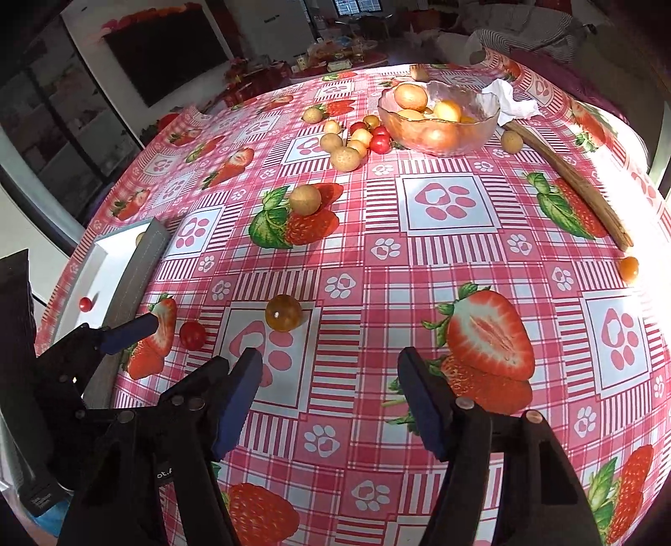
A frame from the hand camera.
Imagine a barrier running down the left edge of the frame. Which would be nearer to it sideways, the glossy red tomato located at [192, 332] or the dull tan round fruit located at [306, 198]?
the glossy red tomato
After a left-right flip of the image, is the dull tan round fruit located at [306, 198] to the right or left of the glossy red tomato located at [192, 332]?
left
